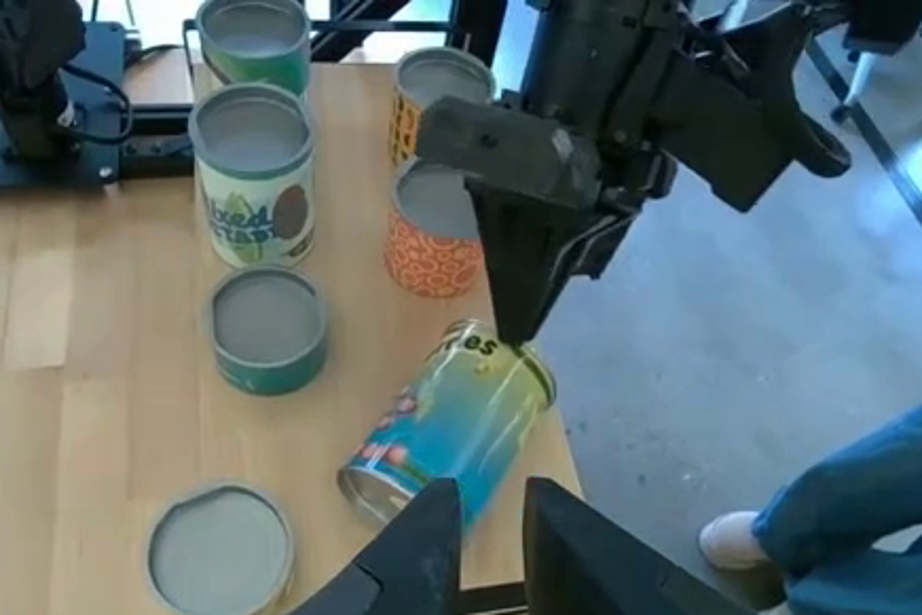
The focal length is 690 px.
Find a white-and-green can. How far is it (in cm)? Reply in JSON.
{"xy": [250, 127], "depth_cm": 35.9}
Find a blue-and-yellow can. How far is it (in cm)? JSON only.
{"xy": [455, 423], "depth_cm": 31.2}
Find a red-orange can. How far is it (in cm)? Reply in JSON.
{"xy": [432, 246], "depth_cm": 38.3}
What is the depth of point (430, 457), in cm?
30.3
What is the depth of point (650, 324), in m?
1.540
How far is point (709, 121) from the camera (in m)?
0.264
